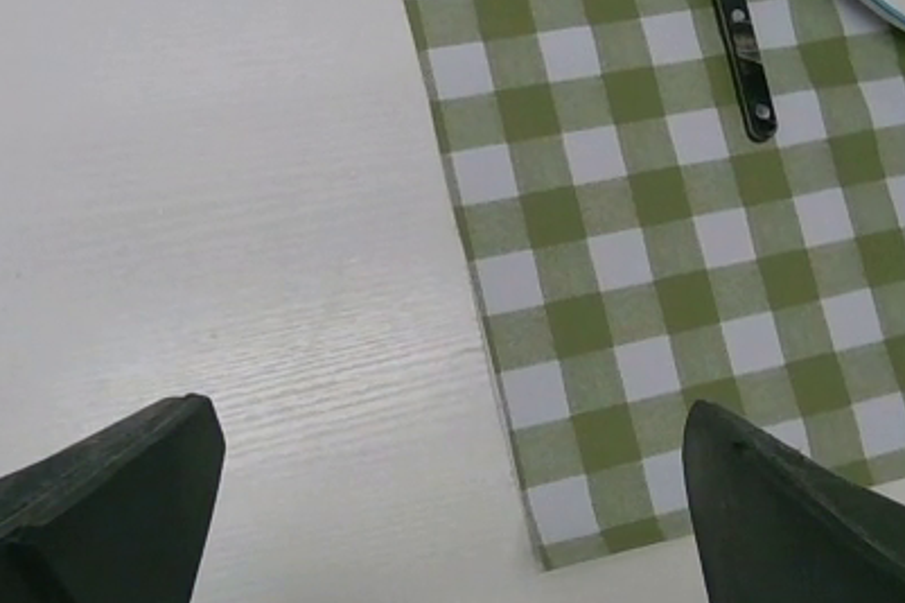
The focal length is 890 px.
The gripper should line up with the black handle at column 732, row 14; which way should it move sideways? Return JSON.
Answer: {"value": "right"}
Would the gripper's fingertips pass the black handle on a forward move of 200 millimeters? Return JSON.
Answer: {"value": false}
